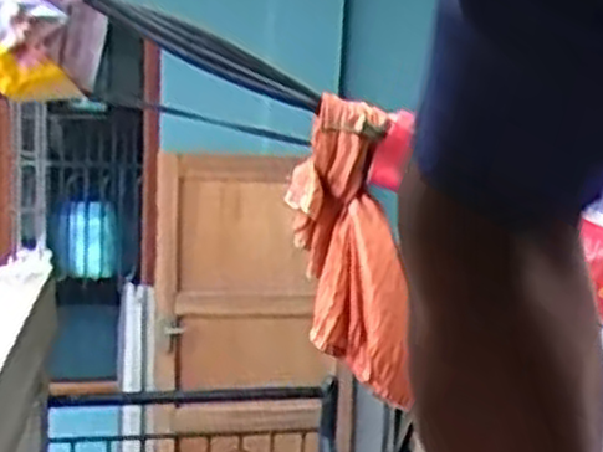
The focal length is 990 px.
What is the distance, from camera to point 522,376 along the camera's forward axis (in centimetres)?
39.0

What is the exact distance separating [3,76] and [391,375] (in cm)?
65.5

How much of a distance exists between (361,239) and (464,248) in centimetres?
96.7

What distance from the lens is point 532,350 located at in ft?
1.288

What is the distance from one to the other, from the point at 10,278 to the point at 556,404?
7.943 ft

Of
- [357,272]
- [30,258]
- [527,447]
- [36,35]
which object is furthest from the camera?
[30,258]

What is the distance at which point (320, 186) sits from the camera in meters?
1.355

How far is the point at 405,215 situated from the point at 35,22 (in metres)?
0.956

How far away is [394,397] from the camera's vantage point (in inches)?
55.30

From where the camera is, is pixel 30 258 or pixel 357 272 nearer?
pixel 357 272

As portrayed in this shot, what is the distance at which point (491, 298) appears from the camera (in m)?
0.400

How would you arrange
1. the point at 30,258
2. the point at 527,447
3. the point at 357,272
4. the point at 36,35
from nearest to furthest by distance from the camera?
1. the point at 527,447
2. the point at 36,35
3. the point at 357,272
4. the point at 30,258

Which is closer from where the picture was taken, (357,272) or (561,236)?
(561,236)

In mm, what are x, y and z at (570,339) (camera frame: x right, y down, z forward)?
(108, 46, 394)

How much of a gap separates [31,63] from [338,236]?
1.517 feet

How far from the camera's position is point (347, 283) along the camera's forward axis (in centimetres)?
140.3

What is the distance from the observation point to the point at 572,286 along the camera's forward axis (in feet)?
1.314

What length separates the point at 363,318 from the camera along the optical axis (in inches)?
55.04

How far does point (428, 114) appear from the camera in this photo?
0.392m

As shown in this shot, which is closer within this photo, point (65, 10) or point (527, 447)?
point (527, 447)

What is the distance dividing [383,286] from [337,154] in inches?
7.72

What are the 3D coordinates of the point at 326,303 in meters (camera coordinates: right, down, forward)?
(0.036, 0.111, 1.414)

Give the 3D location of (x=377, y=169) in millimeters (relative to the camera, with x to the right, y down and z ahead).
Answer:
(105, -78, 1377)
